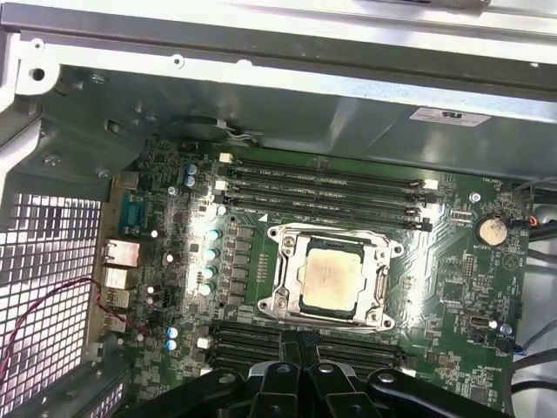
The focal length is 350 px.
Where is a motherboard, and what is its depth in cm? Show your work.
Position in the image: (397, 261)
Edge pixels: (106, 267), (520, 294)
Apparent span = √((520 - 106)² + (294 - 267)²) = 415 px
Actual span ≈ 30.7 cm
Depth = focal length · actual span / apparent span = 350 · 30.7 / 415 = 25.9 cm
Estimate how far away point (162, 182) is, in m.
0.27
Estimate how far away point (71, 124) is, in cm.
15.6
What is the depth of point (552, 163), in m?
0.21
